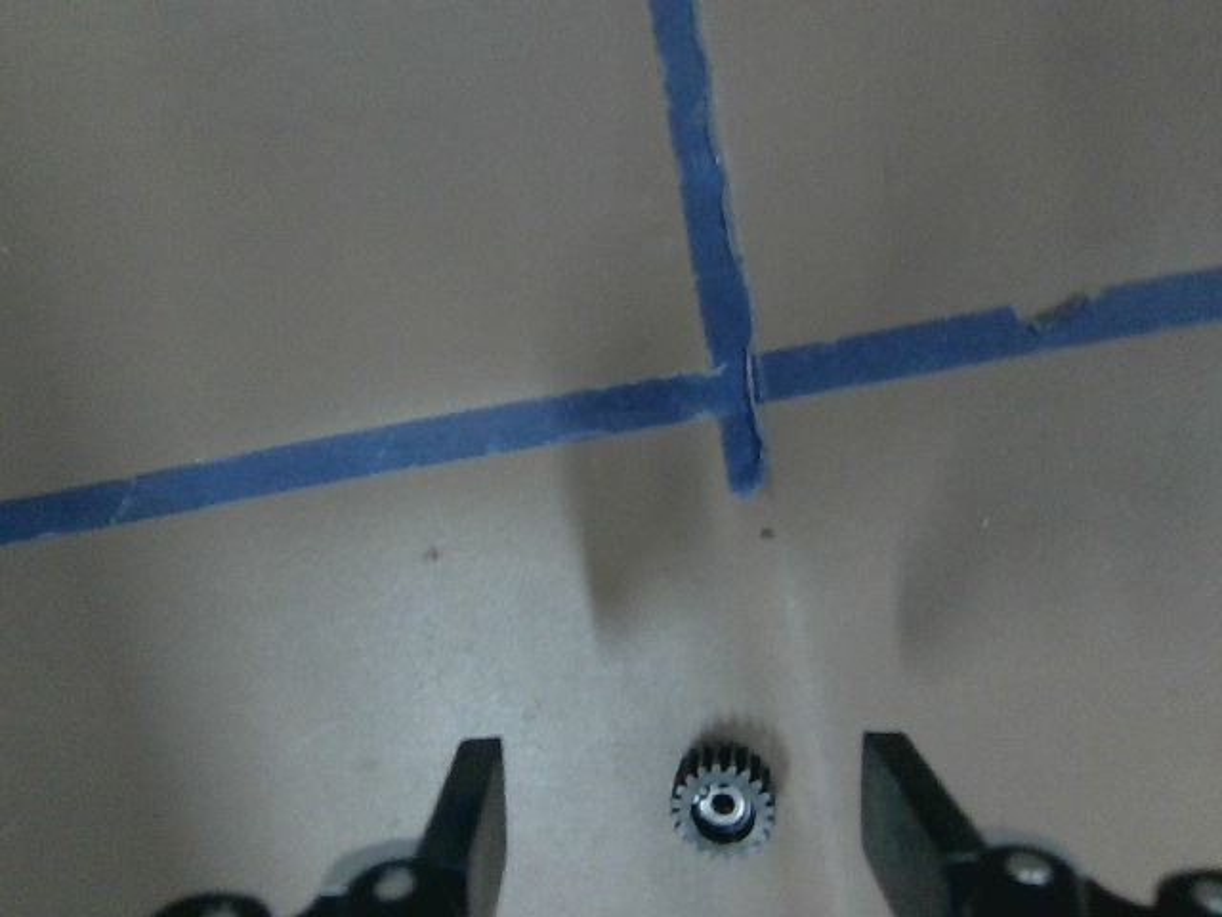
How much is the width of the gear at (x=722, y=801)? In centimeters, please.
2.2
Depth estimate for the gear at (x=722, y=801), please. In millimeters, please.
190
